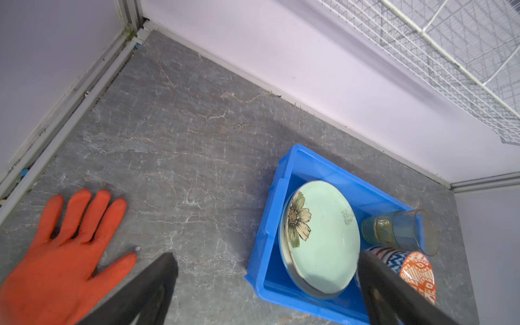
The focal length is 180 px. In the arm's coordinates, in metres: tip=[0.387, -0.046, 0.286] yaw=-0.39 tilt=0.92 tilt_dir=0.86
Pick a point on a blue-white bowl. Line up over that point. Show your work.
Blue-white bowl: pixel (391, 258)
Going straight down, the gripper lands at: (202, 248)
Error right in the image ≈ 0.328 m
Error up in the image ≈ -0.019 m
Image right, in the arm's axes = (cos(yaw), sin(yaw)) = (cos(-0.39), sin(-0.39)) = (0.925, -0.380)
Image up, in the arm's axes = (-sin(yaw), cos(yaw)) = (0.380, 0.925)
Move = error right × image right + error up × image up = 0.328 × (0.925, -0.380) + (-0.019) × (0.380, 0.925) = (0.296, -0.142) m
Goal = tip + move = (0.387, -0.046) + (0.296, -0.142) = (0.683, -0.188) m
Distance to move = √(0.296² + (-0.142)²) = 0.328 m
Already lined up (within 0.02 m)? 0.328 ≥ 0.02, so no
